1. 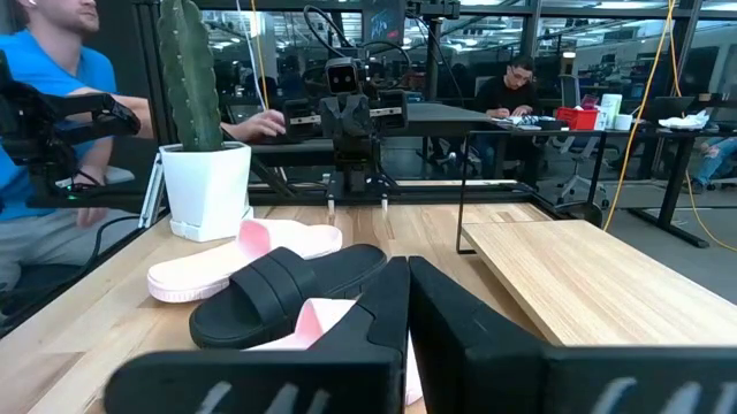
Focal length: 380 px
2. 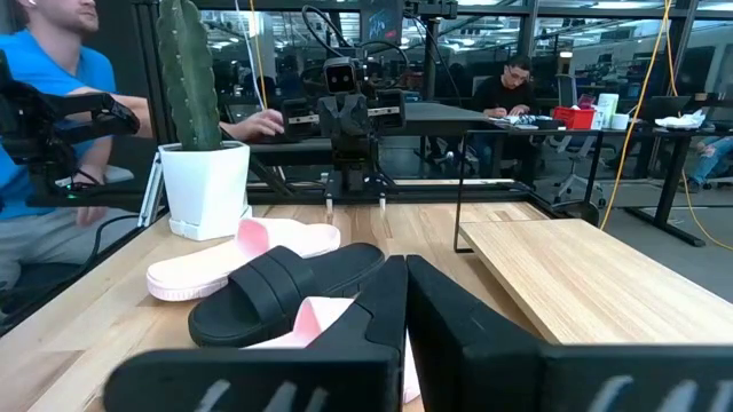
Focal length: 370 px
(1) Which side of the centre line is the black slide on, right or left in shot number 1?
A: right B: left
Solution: B: left
